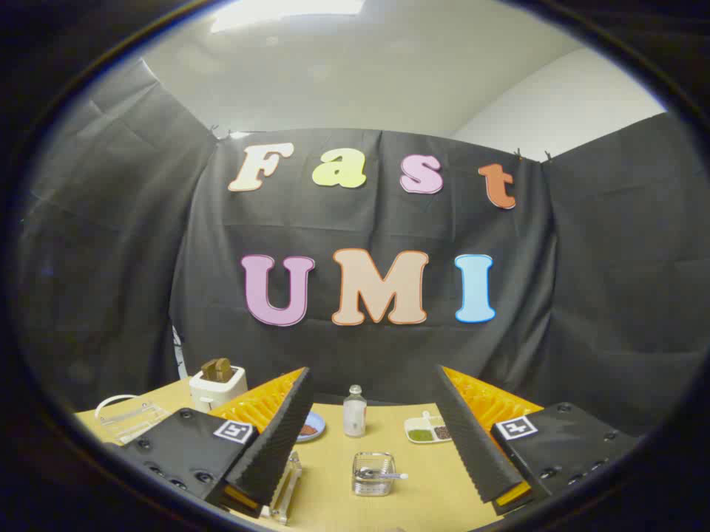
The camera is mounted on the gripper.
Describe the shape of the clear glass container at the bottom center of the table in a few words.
Roughly square.
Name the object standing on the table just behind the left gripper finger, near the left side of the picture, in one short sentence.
It is a white toaster with brown bread slices in it.
Seen from the camera, which is farther off, the white divided dish near (427,430) or the surface at (402,305)?
Between the white divided dish near (427,430) and the surface at (402,305), the object deeper in the scene is the surface at (402,305).
Is the distance from the camera to the white toaster near (215,389) smaller than the distance from the camera to the blue saucer near (311,428)? (Y/N)
Y.
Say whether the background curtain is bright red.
No, the background curtain is black.
depth of the small bottle near (354,411)
The depth of the small bottle near (354,411) is 51.2 cm.
